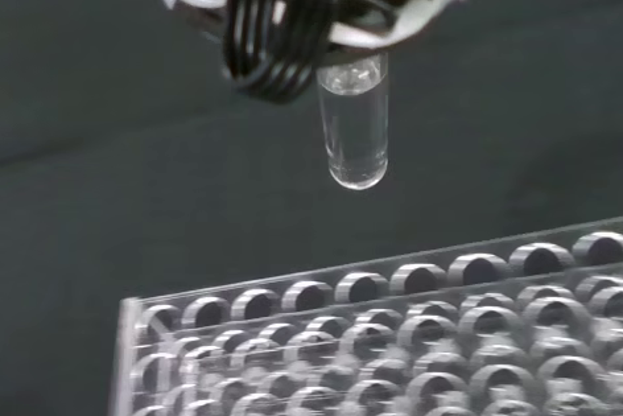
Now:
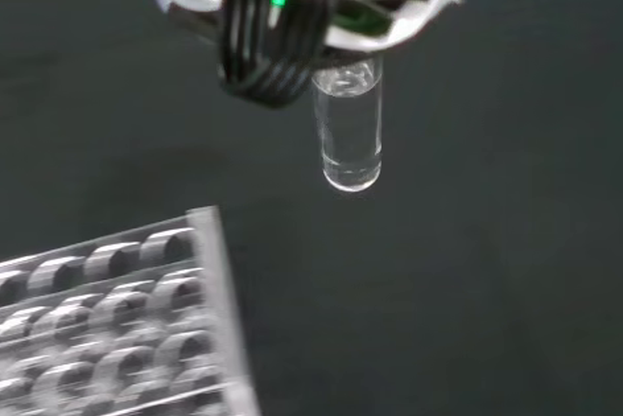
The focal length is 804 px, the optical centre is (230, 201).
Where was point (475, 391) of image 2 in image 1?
out of view
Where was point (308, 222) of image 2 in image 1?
out of view
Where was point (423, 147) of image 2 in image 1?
out of view
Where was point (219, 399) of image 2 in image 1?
out of view
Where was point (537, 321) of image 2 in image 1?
out of view
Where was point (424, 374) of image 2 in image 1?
out of view
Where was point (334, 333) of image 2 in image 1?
out of view
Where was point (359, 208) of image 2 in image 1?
out of view
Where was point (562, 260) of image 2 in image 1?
out of view
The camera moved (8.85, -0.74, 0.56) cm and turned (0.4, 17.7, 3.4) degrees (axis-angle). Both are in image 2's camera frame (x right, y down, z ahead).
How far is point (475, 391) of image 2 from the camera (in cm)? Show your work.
In image 1: out of view, so can't triangulate
Estimated depth ≈ 35.9 cm
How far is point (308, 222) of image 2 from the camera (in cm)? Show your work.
In image 1: out of view, so can't triangulate
Estimated depth ≈ 41.8 cm
